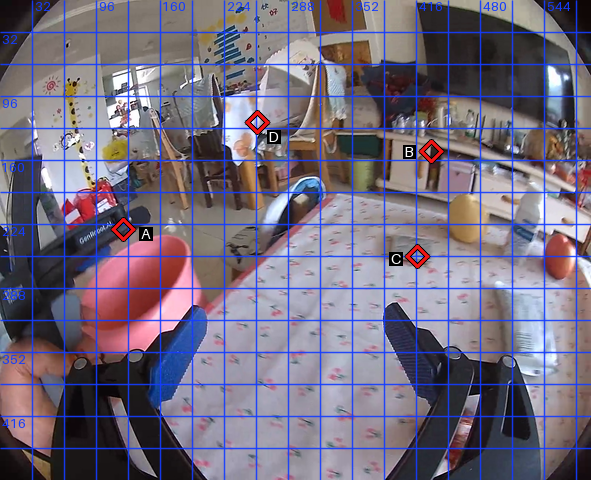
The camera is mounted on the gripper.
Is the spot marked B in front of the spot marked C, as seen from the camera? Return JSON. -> {"result": false}
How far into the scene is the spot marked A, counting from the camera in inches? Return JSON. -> {"result_in": 5.0}
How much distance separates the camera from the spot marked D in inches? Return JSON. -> {"result_in": 46.9}
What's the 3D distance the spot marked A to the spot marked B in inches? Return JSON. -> {"result_in": 58.3}
